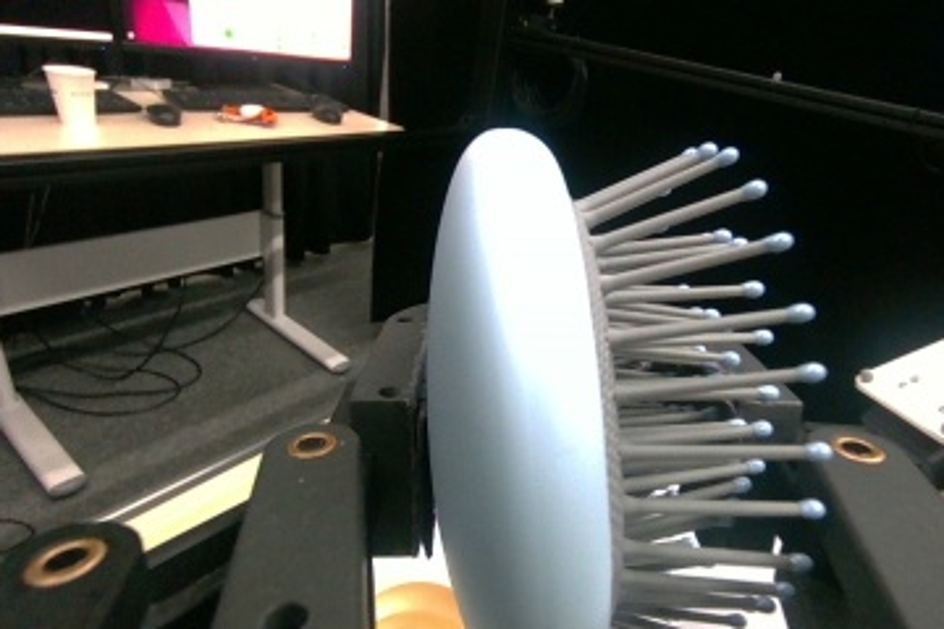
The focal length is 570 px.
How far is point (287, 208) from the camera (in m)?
2.19
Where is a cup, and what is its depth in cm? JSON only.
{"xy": [72, 79], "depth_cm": 99.7}
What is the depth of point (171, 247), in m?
1.59
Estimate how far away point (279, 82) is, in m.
1.63
